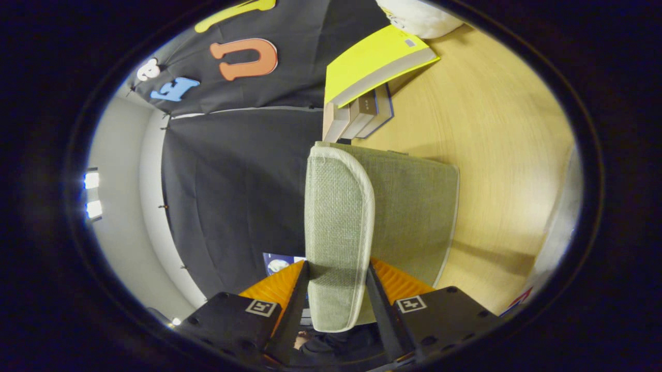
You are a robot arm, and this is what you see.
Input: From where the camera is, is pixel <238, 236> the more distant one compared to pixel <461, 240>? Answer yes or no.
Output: Yes
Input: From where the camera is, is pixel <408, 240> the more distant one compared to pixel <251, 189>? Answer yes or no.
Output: No
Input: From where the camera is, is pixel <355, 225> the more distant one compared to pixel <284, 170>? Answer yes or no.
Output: No
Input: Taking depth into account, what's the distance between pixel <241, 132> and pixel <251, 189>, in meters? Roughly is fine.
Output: My estimate is 0.40 m.
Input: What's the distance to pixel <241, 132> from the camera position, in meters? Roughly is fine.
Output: 0.80 m.
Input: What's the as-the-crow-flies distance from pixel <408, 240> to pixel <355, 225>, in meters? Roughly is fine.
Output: They're about 0.07 m apart.
